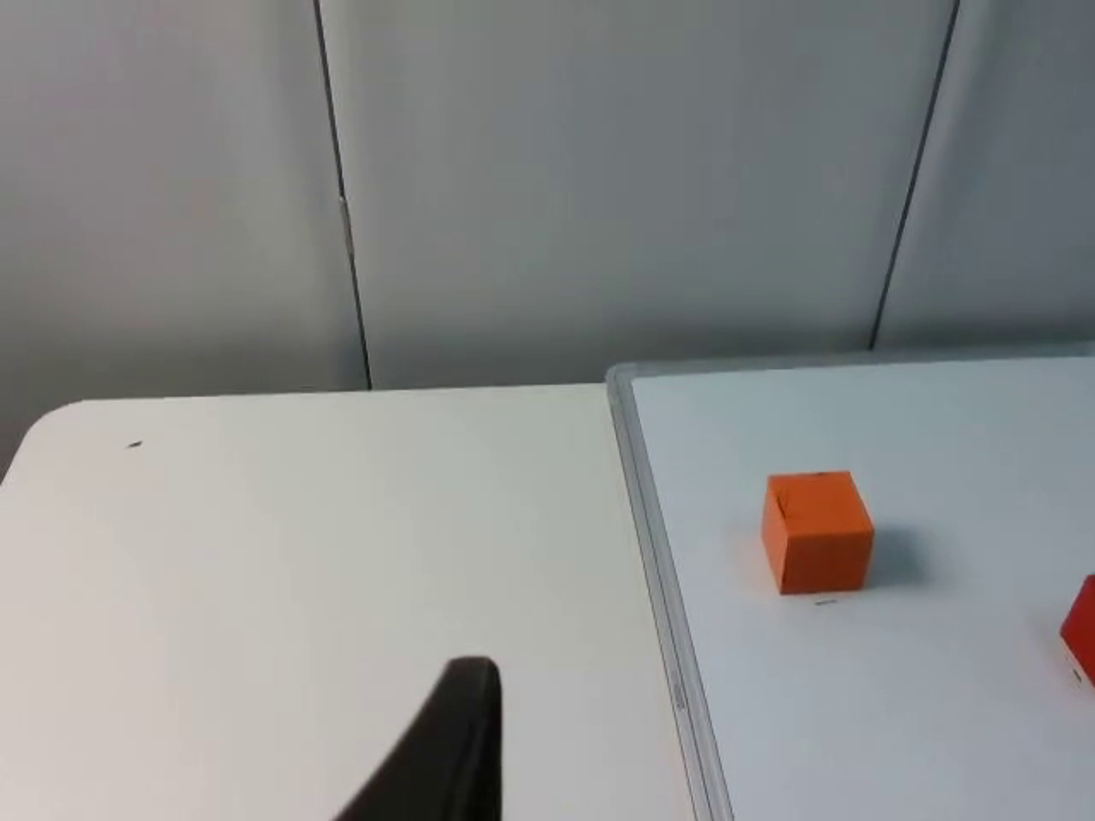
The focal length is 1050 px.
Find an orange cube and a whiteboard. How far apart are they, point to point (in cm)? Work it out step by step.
Orange cube: pixel (815, 531), depth ≈ 58.9 cm
Whiteboard: pixel (917, 696), depth ≈ 56.5 cm
Difference in the image plane ≈ 9.9 cm
Depth difference = 58.9 - 56.5 = 2.4 cm
Straight-line distance = √(difference in the image plane² + depth difference²) = √(9.9² + 2.4²) = 10.2 cm
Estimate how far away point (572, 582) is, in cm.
64.0
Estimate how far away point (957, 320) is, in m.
0.823
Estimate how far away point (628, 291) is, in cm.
80.5
